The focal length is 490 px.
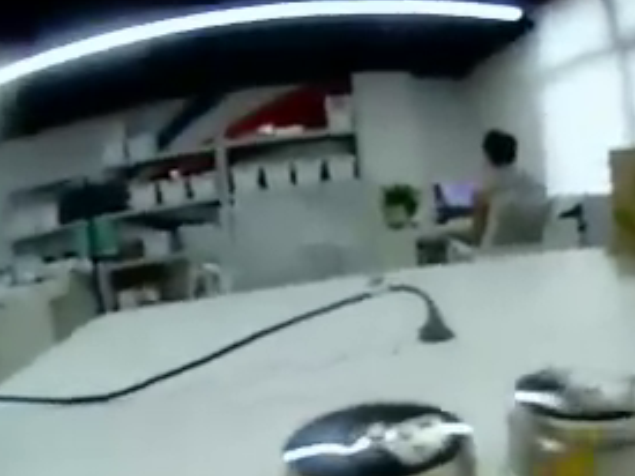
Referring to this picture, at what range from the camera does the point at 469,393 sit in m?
0.327

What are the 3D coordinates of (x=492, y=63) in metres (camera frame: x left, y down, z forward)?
(-1.818, -1.975, 4.796)

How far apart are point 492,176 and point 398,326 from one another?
2.331m

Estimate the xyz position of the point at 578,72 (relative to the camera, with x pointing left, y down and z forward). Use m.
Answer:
(-2.019, -1.436, 3.345)

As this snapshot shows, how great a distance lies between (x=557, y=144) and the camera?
378.2 centimetres

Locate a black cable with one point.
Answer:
(213, 354)

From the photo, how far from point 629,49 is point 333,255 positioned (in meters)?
2.804

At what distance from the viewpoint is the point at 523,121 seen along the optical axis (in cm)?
433.1

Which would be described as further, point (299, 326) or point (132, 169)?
point (132, 169)

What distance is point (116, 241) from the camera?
12.087 feet

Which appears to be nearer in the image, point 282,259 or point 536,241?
point 282,259

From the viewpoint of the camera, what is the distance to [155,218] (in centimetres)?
518.4

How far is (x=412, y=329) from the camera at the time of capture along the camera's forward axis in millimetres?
543

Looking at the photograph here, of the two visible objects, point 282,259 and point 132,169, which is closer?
point 282,259

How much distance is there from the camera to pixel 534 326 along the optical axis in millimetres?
482

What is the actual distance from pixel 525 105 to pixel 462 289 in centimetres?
415.5

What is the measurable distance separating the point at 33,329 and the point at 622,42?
452.4cm

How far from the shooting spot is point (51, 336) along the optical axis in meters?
2.990
